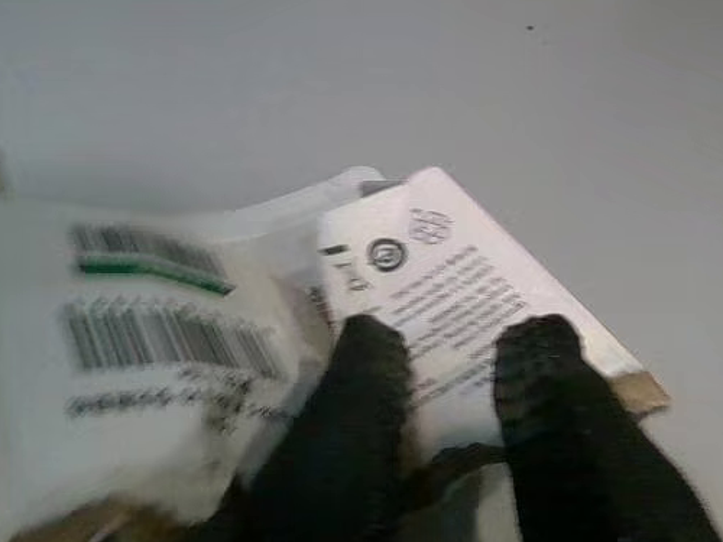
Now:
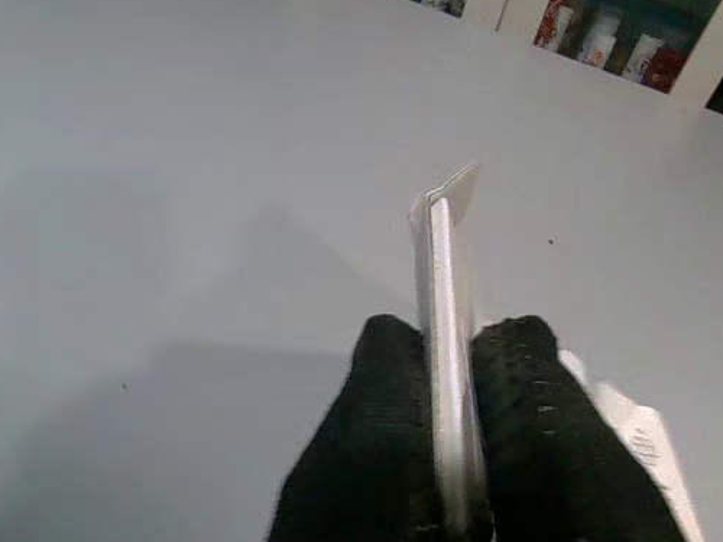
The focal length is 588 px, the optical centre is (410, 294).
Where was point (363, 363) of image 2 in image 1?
on the gripper
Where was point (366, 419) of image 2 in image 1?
on the gripper
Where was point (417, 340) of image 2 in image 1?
on the gripper
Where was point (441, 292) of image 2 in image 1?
moved
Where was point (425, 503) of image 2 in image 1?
on the gripper
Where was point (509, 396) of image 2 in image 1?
on the gripper
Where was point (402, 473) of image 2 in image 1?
on the gripper
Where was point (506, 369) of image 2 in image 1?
on the gripper
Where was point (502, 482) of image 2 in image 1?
on the gripper
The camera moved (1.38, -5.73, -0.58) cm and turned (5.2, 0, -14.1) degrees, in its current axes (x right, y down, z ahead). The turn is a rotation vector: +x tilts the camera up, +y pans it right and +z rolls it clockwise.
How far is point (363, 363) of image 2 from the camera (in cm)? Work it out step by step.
Same point in image 1: it moves with the camera, so can't triangulate
Depth ≈ 7.4 cm
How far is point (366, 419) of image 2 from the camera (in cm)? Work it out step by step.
Same point in image 1: it moves with the camera, so can't triangulate
Depth ≈ 6.5 cm
